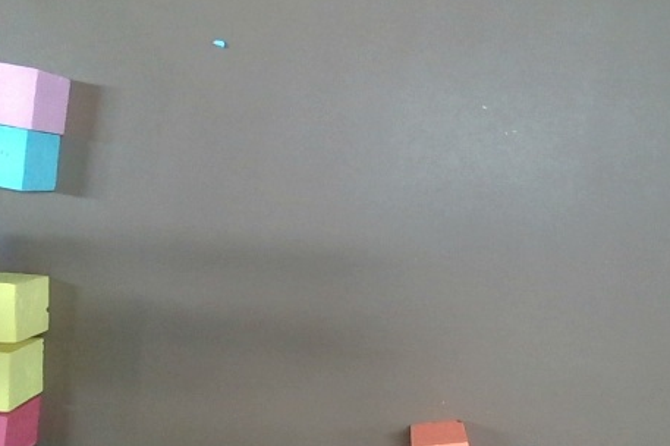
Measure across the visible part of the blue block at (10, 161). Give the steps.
Actual size ≈ 6.1 cm
Opposite edges: (6, 188), (17, 127)
Size in the image = √((17 - 6)² + (188 - 127)²) = 62 px
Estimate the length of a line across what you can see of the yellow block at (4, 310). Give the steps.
Actual size ≈ 7.2 cm
Opposite edges: (4, 273), (4, 342)
Size in the image = 342 - 273 = 69 px
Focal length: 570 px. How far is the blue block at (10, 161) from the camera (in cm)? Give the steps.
Distance = focal length × actual size / size in the image = 570 × 6.1 / 62 = 56.1 cm
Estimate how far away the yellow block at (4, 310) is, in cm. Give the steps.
Distance = focal length × actual size / size in the image = 570 × 7.2 / 69 = 59.5 cm
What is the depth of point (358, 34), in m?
0.596
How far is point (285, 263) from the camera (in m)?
0.625
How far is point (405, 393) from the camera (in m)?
0.640
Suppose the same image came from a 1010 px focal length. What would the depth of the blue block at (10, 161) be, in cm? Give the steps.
Distance = focal length × actual size / size in the image = 1010 × 6.1 / 62 = 99.4 cm
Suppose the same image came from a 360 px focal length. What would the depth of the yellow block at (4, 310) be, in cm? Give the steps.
Distance = focal length × actual size / size in the image = 360 × 7.2 / 69 = 37.6 cm
